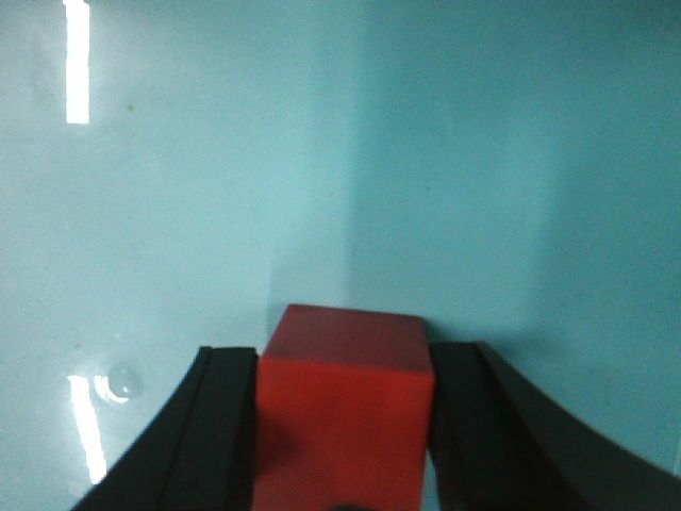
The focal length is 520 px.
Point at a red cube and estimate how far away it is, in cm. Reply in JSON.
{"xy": [346, 380], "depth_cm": 10.1}
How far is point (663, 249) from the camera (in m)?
0.126
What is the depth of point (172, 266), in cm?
13.6
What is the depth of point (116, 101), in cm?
12.9
